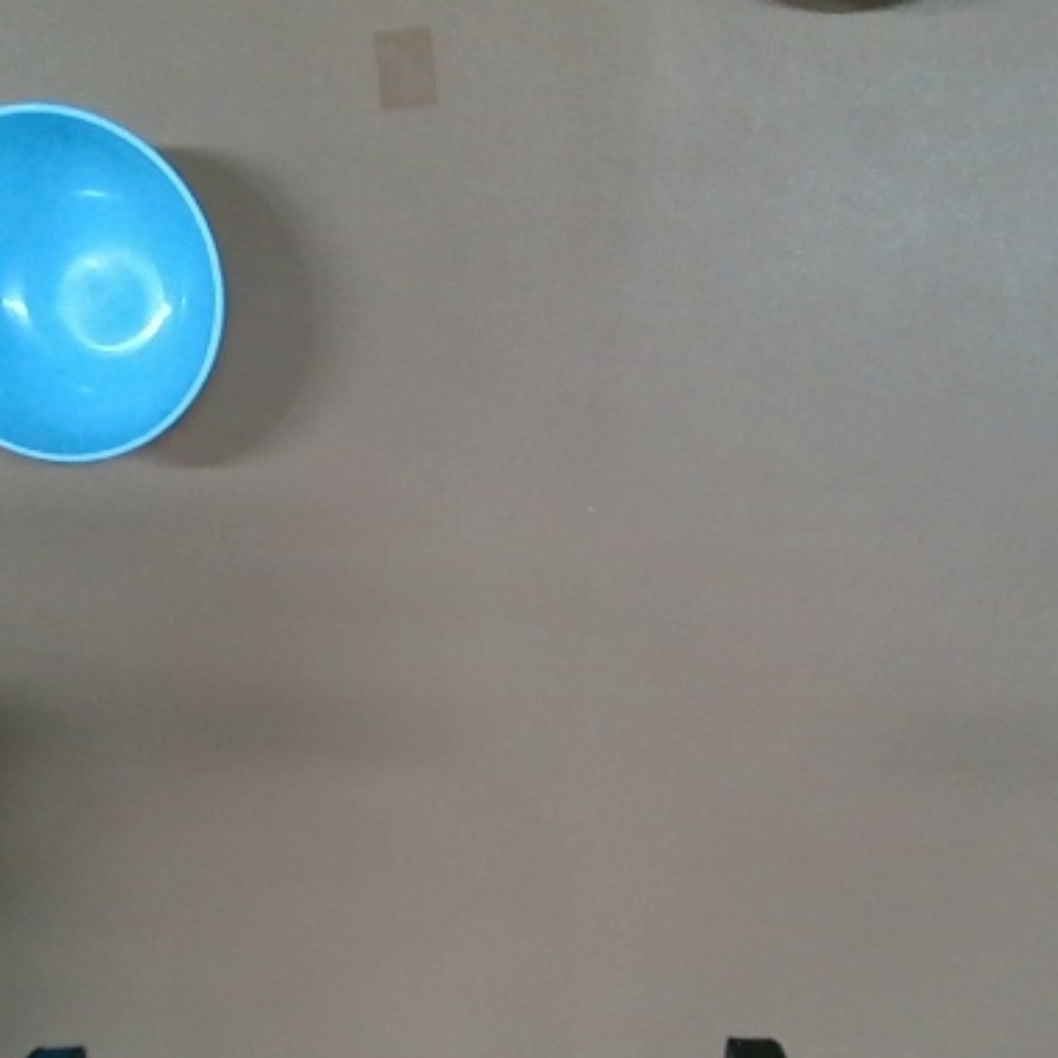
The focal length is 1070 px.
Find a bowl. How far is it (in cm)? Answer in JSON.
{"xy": [51, 261], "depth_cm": 45.8}
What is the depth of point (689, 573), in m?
0.500
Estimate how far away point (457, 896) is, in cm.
55.0
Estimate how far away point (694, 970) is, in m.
0.559
